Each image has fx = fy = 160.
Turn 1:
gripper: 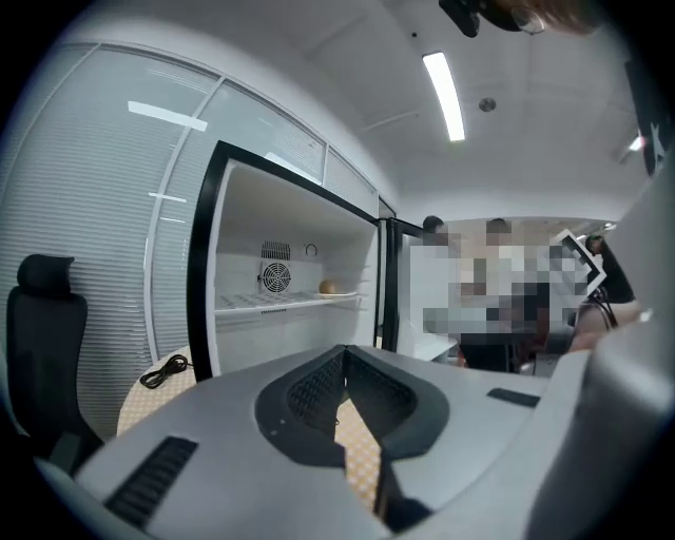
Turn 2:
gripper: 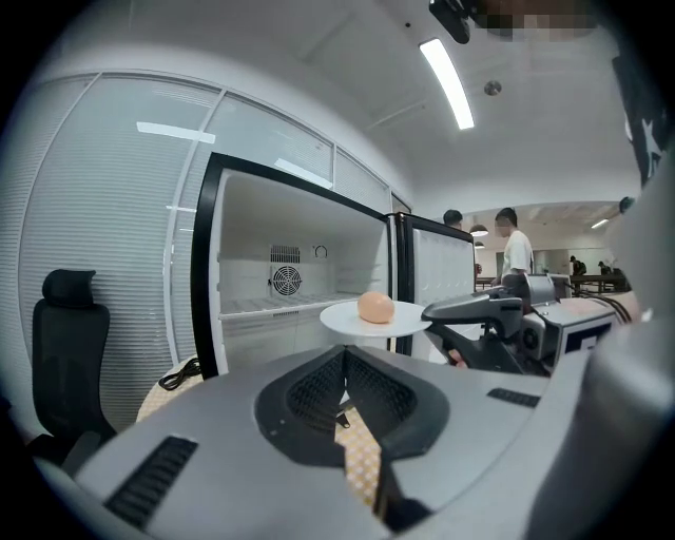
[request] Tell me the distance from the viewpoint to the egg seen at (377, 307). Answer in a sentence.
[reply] The depth is 0.6ft.
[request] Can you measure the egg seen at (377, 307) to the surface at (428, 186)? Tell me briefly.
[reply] ~11.1ft
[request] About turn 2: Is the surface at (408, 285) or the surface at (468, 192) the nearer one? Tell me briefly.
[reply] the surface at (408, 285)
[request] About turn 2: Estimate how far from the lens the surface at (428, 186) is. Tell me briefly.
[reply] Maybe 8.6ft.
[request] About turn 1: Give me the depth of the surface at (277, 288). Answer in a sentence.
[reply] I'd say 1.4ft.
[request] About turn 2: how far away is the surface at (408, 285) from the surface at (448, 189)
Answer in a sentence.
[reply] I get 10.1ft.
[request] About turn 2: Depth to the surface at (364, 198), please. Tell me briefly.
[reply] Looks like 5.6ft.
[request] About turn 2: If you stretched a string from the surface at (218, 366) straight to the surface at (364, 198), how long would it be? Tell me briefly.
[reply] Around 6.1ft, point to point.
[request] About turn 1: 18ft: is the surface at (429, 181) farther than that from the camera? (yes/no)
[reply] No.
